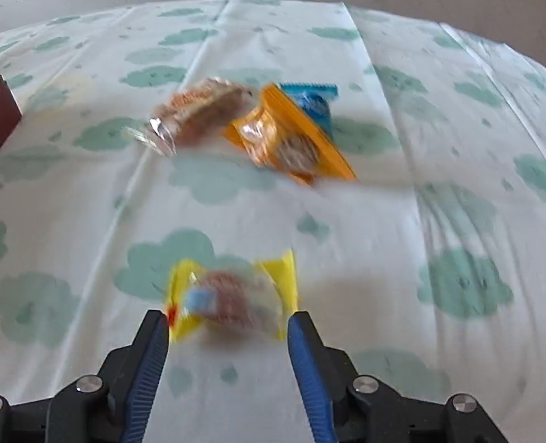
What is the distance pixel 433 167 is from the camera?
22.8 cm

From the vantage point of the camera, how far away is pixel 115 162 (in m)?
0.217

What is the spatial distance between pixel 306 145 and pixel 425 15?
3.778ft

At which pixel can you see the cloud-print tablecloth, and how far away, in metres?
[428, 344], 0.149 metres

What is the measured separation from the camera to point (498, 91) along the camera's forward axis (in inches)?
12.79

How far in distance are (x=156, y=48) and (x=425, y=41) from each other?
1.153 feet

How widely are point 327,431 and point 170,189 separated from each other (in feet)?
0.553

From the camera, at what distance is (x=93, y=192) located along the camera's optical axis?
0.199 metres

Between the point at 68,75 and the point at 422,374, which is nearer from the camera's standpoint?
the point at 422,374

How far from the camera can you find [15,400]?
0.377 feet

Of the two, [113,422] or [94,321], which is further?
[94,321]

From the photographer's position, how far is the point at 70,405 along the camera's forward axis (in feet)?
0.194

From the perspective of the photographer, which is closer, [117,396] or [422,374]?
[117,396]

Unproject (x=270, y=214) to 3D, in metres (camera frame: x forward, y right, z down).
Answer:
(0.194, -0.001, -0.004)

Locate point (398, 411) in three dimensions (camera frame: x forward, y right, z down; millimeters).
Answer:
(68, 31, 44)

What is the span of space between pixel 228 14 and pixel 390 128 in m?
0.304

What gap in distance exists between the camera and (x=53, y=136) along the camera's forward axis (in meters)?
0.238

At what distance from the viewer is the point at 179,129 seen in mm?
211
